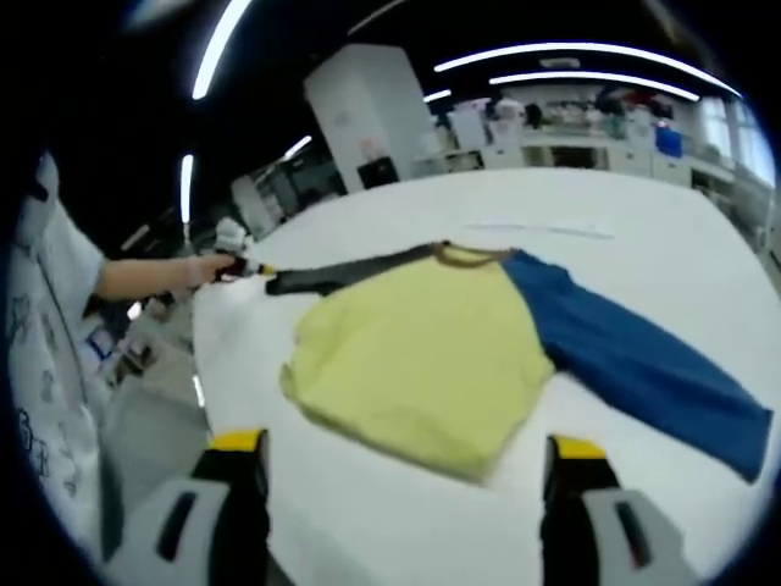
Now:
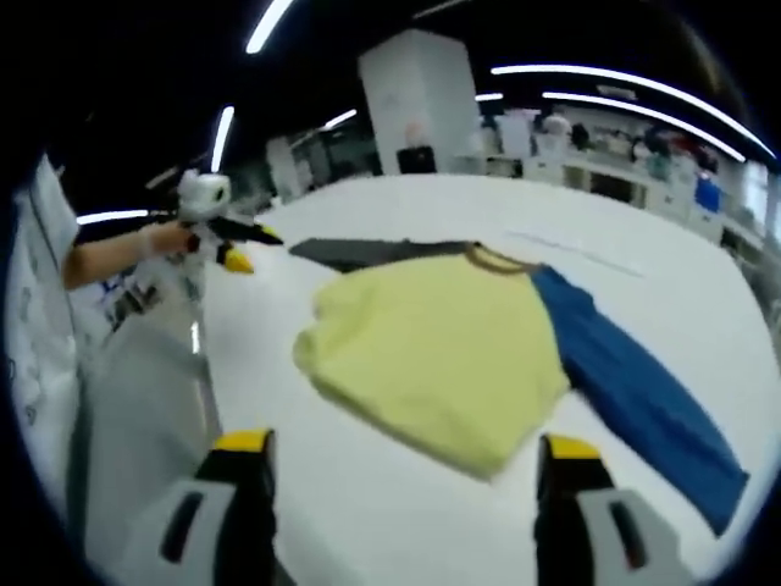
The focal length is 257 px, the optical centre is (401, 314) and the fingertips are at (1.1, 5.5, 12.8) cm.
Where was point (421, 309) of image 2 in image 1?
[396, 320]
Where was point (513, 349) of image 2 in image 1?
[490, 343]
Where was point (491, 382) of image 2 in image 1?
[471, 381]
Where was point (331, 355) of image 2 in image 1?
[314, 381]
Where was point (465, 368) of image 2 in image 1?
[443, 371]
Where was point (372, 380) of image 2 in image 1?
[355, 399]
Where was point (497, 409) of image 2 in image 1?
[480, 408]
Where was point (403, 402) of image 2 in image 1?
[384, 416]
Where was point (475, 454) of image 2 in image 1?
[463, 457]
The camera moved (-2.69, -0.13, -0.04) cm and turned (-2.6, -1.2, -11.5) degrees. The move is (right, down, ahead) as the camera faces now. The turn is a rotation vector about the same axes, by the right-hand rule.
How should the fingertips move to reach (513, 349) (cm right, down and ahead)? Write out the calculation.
In image 1: (490, 343)
Lens distortion: too large to triangulate
Estimated depth ≈ 23.8 cm
Right of the camera ≈ 11.1 cm
Down from the camera ≈ 3.5 cm
Offset = (right, down, depth) - fingertips = (11.1, 3.5, 23.8) - (1.1, 5.5, 12.8) = (10.0, -2.0, 11.0) cm
Is that point where the fingertips would close? no
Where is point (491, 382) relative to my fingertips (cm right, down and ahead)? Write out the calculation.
In image 1: (471, 381)
Lens distortion: too large to triangulate
Estimated depth ≈ 21.4 cm
Right of the camera ≈ 8.0 cm
Down from the camera ≈ 6.1 cm
Offset = (right, down, depth) - fingertips = (8.0, 6.1, 21.4) - (1.1, 5.5, 12.8) = (6.9, 0.6, 8.6) cm
Is that point where the fingertips would close? no
